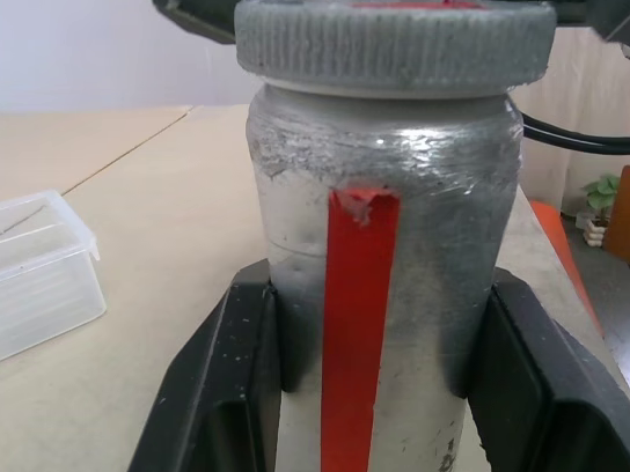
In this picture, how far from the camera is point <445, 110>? Its depth is about 60 millimeters.
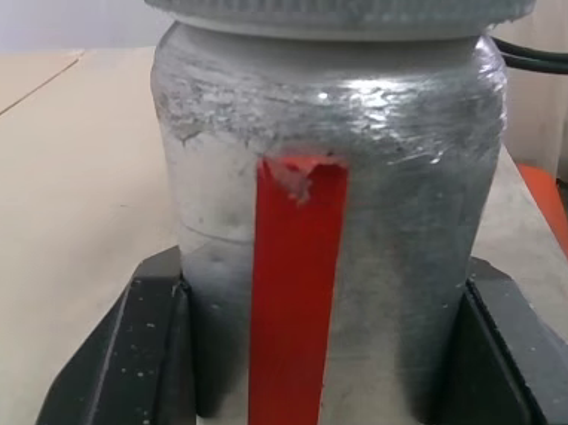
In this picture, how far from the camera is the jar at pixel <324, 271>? Its depth is about 65 millimeters.
